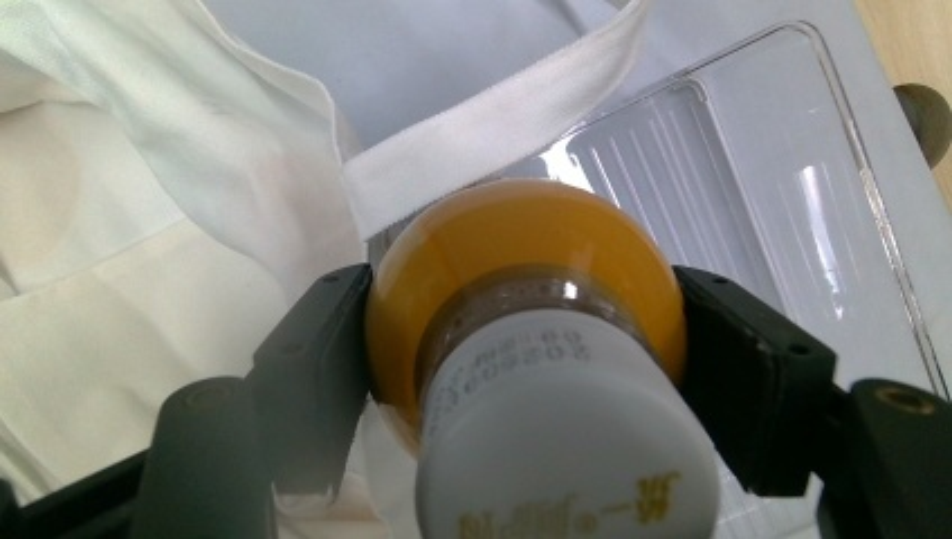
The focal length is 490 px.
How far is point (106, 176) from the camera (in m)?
0.239
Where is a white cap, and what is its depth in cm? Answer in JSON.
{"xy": [569, 450], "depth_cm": 5.3}
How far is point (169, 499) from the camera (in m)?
0.051
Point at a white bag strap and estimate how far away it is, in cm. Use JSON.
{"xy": [474, 140], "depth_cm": 14.9}
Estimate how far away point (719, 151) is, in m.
0.237
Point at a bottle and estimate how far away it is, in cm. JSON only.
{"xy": [526, 317], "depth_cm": 6.5}
